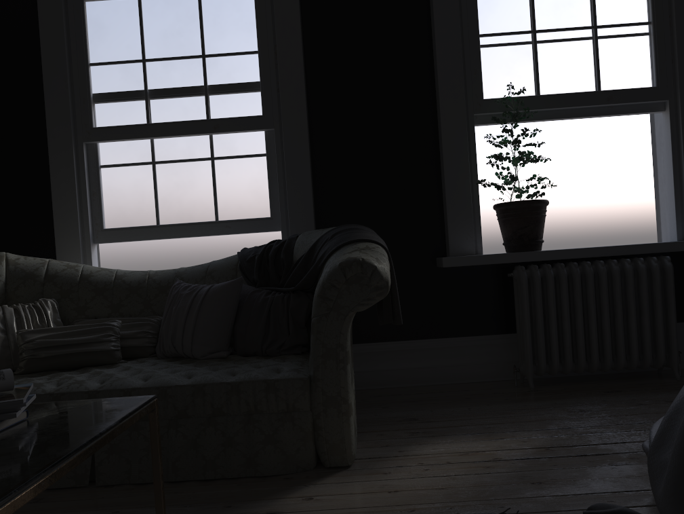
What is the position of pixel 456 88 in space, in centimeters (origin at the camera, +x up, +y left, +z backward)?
(117, -80, -422)

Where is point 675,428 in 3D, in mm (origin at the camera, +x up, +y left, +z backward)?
(-553, -1075, -1922)

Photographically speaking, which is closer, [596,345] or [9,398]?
[9,398]

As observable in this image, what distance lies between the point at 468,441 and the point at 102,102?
337cm

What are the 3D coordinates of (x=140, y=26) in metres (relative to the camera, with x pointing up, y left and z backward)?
(1.63, 1.43, -4.31)

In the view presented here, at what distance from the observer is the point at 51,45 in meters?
4.28

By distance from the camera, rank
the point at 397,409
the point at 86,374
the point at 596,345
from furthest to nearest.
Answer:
the point at 596,345
the point at 397,409
the point at 86,374

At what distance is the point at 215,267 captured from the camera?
376 cm

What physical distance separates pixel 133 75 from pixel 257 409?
9.14ft

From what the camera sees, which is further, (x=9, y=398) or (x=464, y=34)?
(x=464, y=34)

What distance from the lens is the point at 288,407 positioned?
8.85 feet

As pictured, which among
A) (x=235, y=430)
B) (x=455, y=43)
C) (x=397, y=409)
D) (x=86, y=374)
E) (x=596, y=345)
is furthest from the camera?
(x=455, y=43)

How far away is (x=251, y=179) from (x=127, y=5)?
59.3 inches

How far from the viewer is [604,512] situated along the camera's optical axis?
187 centimetres

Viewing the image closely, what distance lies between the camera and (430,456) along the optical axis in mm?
2762

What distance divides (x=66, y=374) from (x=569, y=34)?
3896 millimetres

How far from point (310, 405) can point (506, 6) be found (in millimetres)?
3172

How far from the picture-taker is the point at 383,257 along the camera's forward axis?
287 centimetres

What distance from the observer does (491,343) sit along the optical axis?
4.32 metres

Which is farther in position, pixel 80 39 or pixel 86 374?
pixel 80 39

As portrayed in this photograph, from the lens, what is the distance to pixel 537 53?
14.0ft

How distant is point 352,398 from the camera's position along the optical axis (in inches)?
109

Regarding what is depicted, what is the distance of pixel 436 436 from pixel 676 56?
317cm
